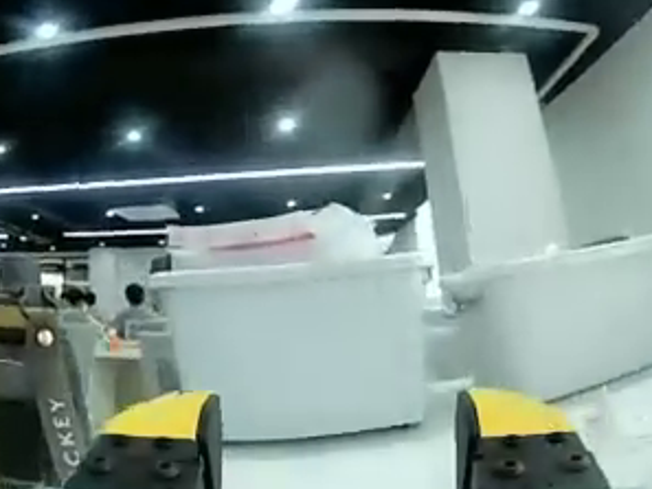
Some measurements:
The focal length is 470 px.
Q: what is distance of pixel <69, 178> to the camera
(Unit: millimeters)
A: Around 4934mm.
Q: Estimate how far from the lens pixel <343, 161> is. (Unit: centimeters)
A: Around 509.6cm.
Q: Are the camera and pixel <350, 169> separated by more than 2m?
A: Yes.
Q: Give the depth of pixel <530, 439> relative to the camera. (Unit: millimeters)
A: Around 80mm.
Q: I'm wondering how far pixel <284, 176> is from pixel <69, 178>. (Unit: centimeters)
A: Around 264.1cm.
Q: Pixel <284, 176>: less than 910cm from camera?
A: Yes.
